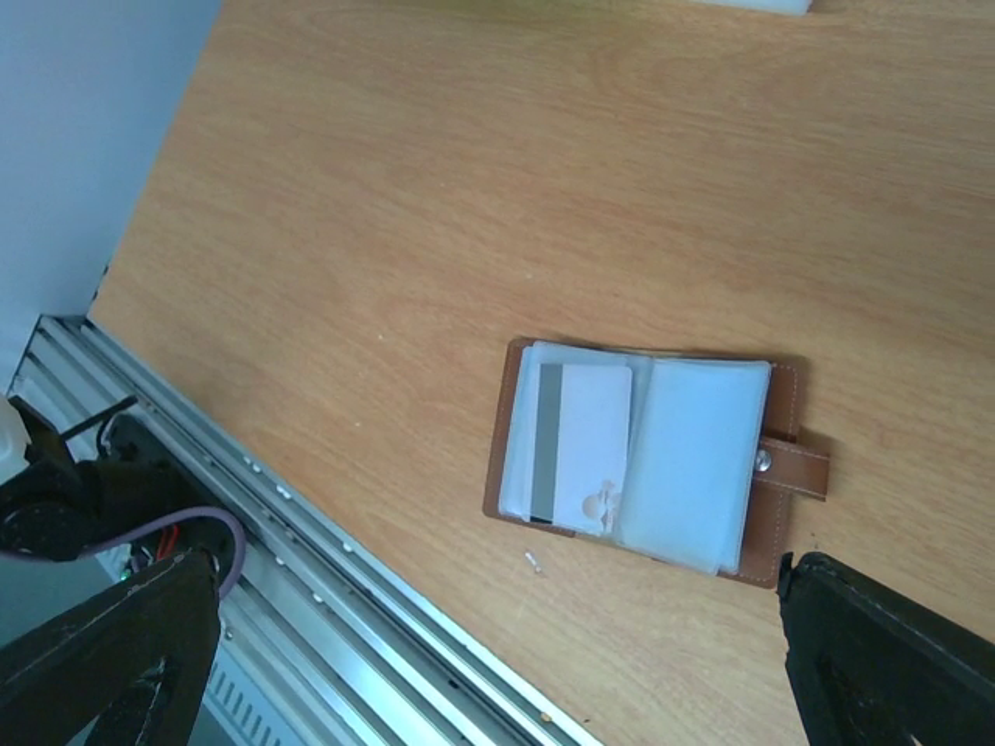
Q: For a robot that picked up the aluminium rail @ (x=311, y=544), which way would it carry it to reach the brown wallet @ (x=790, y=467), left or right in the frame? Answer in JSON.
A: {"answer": "right"}
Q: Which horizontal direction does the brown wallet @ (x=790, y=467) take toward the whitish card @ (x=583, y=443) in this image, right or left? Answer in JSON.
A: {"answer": "left"}
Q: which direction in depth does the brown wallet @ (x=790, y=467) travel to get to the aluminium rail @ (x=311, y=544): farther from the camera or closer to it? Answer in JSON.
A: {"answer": "farther"}
